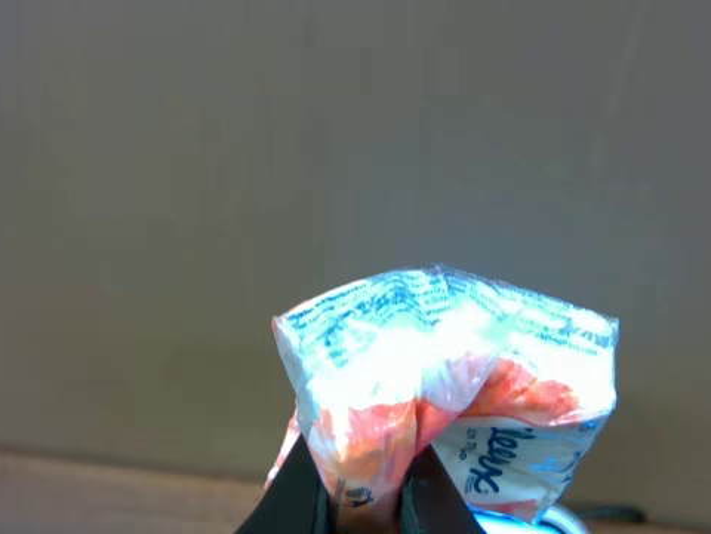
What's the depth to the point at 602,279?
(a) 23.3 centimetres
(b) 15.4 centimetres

a

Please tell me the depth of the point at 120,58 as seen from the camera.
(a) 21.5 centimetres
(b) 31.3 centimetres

a

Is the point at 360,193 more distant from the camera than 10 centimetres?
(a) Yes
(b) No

a

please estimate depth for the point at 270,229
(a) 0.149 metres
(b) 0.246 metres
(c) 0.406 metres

b

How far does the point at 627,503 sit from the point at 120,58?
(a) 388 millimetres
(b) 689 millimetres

a

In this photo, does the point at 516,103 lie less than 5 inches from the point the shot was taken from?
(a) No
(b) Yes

a

